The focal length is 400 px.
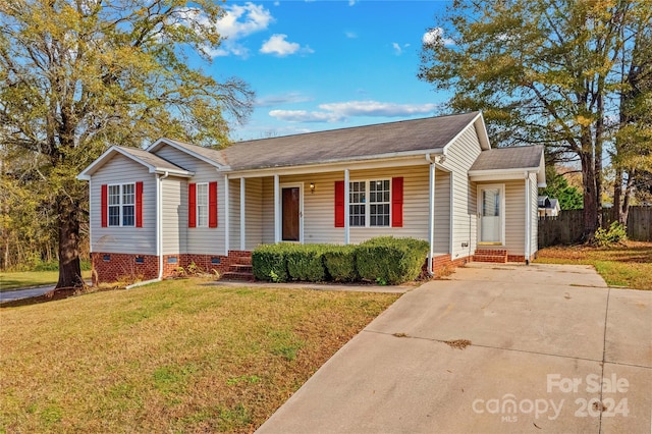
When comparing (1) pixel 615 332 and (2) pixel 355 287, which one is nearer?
(1) pixel 615 332

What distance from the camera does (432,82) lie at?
20469 millimetres

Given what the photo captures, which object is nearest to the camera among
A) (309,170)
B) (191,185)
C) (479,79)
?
(309,170)

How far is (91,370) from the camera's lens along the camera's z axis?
492 centimetres

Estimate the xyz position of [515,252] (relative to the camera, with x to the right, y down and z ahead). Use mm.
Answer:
(6056, 1120, 12742)

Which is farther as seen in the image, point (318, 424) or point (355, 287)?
point (355, 287)

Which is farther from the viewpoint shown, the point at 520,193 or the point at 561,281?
the point at 520,193

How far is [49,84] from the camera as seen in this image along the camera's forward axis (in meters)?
13.8

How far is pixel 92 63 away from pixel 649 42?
21303 millimetres

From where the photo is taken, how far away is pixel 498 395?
382 centimetres

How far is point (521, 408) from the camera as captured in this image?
362cm

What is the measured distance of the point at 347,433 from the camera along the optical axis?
11.1ft

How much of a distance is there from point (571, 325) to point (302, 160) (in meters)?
7.68

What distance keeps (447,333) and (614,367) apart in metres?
1.86

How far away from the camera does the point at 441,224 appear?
10906 mm

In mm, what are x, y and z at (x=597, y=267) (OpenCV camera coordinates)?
(7243, 1345, 10664)

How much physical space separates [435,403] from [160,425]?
253cm

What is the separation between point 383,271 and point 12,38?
14.4 m

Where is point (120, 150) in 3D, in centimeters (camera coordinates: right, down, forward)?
(-641, -209, 1249)

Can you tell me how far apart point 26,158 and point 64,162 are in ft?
4.39

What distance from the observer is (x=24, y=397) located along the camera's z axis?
4.36 metres

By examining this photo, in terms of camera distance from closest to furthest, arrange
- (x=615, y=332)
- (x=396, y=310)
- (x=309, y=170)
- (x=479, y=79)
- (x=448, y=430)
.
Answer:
1. (x=448, y=430)
2. (x=615, y=332)
3. (x=396, y=310)
4. (x=309, y=170)
5. (x=479, y=79)

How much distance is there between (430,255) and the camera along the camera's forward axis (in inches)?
370
